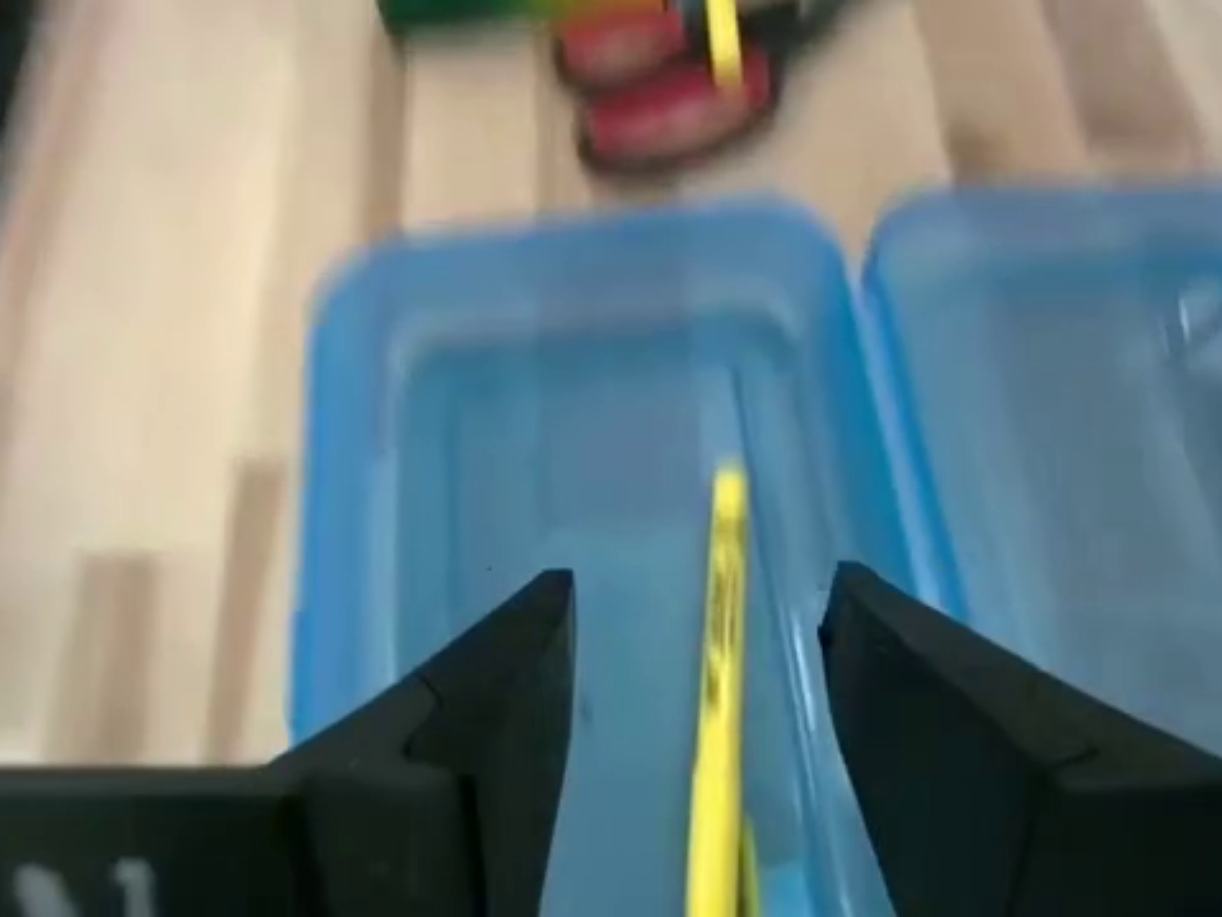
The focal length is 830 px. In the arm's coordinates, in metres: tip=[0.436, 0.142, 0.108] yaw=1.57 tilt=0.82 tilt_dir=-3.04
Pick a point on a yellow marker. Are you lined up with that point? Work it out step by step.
Yellow marker: at (719, 668)
Going straight down, the gripper lands at: (713, 719)
Gap right in the image ≈ 0.002 m
Gap up in the image ≈ 0.012 m
Image right, in the arm's axes = (cos(yaw), sin(yaw)) = (cos(1.57), sin(1.57)) = (0.001, 1.000)
Image up, in the arm's axes = (-sin(yaw), cos(yaw)) = (-1.000, 0.001)
Move = gap right × image right + gap up × image up = 0.002 × (0.001, 1.000) + 0.012 × (-1.000, 0.001) = (-0.012, 0.002) m
Goal = tip + move = (0.436, 0.142) + (-0.012, 0.002) = (0.424, 0.144) m
Distance to move = √((-0.012)² + 0.002²) = 0.012 m
Lined up (within 0.02 m)? 0.012 < 0.02, so yes
